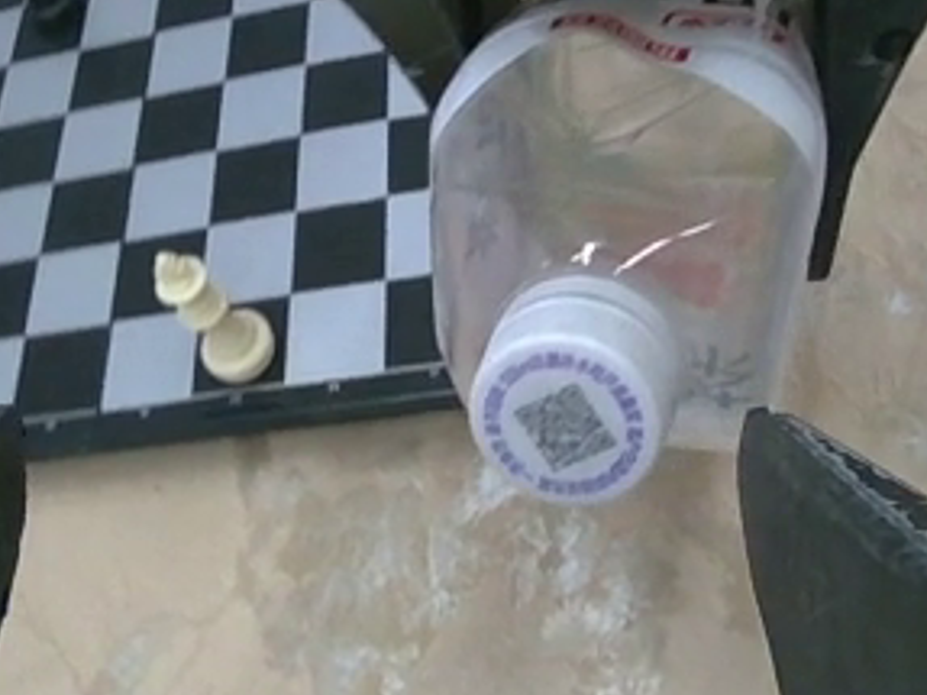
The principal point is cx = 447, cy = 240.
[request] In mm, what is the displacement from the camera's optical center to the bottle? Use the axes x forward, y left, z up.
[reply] 221, -32, 18
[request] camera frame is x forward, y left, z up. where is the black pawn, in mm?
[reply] 560, 177, 106
